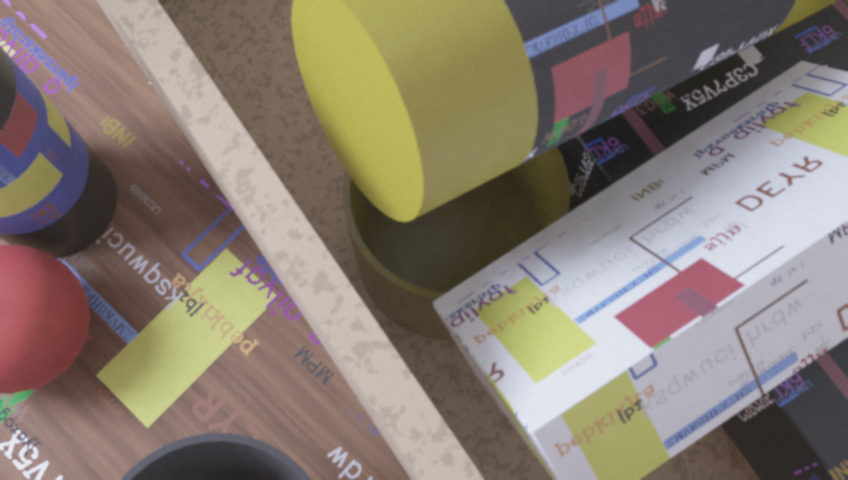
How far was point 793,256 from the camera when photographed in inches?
9.97

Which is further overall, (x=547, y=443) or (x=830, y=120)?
(x=830, y=120)

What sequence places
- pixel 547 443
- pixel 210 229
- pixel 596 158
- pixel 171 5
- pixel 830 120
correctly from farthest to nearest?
1. pixel 171 5
2. pixel 210 229
3. pixel 596 158
4. pixel 830 120
5. pixel 547 443

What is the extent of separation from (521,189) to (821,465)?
183 millimetres

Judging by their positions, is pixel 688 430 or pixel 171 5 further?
pixel 171 5

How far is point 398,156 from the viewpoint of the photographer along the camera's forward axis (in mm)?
254

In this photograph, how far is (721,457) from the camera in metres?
0.402

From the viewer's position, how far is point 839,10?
0.383 m

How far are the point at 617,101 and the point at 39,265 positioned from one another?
0.254 meters

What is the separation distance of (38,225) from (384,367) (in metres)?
0.220

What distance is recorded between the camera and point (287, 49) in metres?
0.465

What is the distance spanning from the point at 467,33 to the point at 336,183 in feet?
0.693

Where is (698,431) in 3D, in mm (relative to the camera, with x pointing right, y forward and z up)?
(82, 266, -57)

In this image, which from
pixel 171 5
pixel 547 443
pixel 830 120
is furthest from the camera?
pixel 171 5

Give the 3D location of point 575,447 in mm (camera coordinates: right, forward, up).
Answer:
(43, 253, -59)

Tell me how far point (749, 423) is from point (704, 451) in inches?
2.77

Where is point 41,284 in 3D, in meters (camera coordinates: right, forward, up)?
(-0.162, 0.376, -0.019)

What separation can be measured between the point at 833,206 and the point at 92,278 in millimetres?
329

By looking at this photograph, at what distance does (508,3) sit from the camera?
245 millimetres

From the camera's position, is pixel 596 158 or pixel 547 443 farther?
pixel 596 158

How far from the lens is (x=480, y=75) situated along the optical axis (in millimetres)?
242

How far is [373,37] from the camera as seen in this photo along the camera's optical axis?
23.3 centimetres

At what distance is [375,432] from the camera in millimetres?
409
